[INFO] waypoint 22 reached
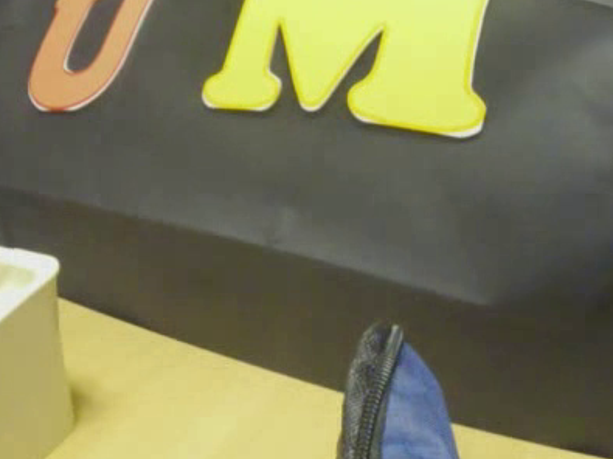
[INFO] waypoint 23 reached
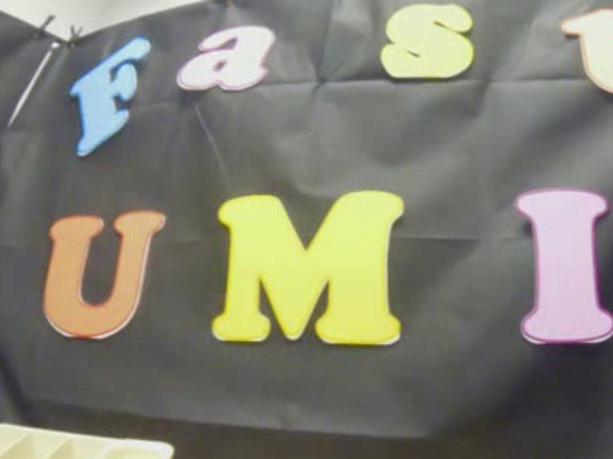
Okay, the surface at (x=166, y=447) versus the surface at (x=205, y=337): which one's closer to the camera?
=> surface at (x=166, y=447)
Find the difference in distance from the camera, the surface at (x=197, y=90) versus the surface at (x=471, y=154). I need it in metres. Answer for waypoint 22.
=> 0.152
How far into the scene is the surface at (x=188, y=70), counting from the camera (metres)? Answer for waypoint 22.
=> 0.654
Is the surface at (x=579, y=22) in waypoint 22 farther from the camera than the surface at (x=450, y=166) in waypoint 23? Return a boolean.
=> false
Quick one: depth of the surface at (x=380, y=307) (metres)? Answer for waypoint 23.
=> 0.869
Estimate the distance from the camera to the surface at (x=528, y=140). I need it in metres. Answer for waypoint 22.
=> 0.470
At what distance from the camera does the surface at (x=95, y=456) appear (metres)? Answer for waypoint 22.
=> 0.444
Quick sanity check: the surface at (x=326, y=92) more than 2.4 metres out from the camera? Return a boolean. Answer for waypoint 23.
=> false
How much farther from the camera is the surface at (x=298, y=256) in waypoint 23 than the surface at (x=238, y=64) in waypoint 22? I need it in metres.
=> 0.317
